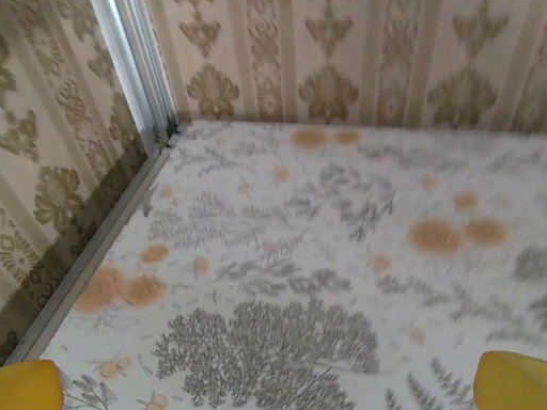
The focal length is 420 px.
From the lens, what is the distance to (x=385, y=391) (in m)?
0.258

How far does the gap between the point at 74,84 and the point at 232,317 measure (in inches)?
11.39

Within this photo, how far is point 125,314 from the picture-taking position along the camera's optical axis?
1.041ft

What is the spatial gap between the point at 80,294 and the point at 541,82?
47.8 centimetres

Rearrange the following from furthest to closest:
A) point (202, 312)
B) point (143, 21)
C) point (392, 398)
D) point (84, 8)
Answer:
point (143, 21) → point (84, 8) → point (202, 312) → point (392, 398)

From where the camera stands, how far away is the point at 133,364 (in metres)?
0.286

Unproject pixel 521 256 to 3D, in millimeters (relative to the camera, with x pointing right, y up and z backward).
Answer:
(192, -40, -325)

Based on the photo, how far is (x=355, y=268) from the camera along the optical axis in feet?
1.083

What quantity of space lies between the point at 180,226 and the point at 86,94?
18.4cm

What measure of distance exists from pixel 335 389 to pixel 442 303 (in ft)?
0.335

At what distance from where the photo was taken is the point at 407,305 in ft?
0.988

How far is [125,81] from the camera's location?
49.1 cm

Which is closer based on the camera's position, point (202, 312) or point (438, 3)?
point (202, 312)

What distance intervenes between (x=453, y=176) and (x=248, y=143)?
215 mm

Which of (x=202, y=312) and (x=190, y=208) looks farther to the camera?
(x=190, y=208)

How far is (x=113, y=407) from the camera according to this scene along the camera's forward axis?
0.264 meters

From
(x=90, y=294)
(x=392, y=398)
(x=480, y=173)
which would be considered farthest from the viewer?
(x=480, y=173)

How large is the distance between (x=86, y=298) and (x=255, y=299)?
141 millimetres

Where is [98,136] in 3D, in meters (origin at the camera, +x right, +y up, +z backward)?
(-0.194, 0.076, -0.457)

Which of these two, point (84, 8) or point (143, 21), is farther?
point (143, 21)

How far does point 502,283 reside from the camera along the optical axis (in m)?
0.308

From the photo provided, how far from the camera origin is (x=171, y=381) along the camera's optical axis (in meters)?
0.274

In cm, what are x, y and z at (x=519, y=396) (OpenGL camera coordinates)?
(4.7, -3.7, -7.9)
